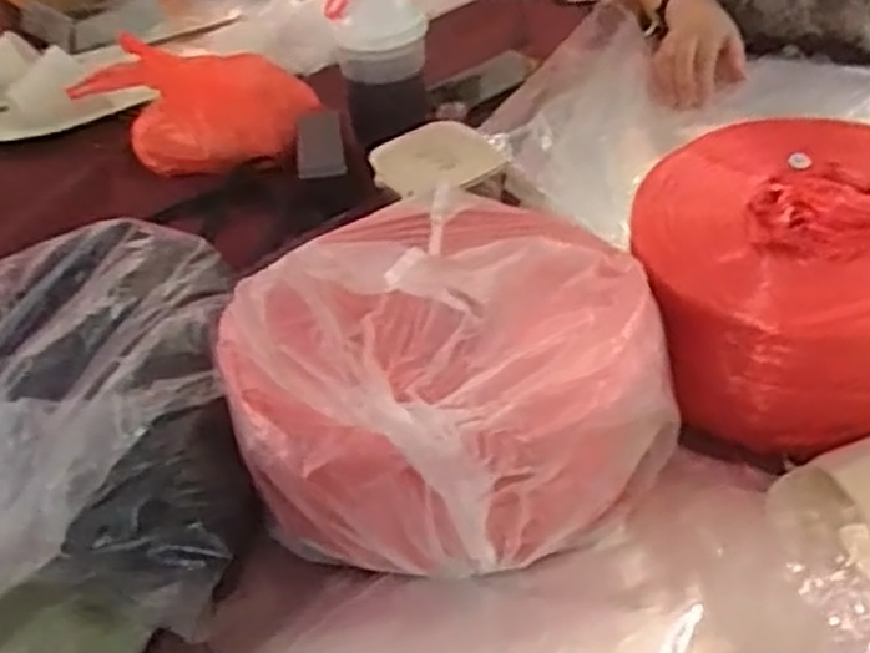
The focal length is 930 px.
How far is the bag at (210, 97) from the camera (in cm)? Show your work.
Opposite edges: (68, 90), (298, 124)
Actual span ≈ 26.2 cm
Span in the image = sqrt((298 - 68)^2 + (124 - 90)^2) = 232 px
Depth = focal length * actual span / span in the image = 930 * 26.2 / 232 = 105.0 cm
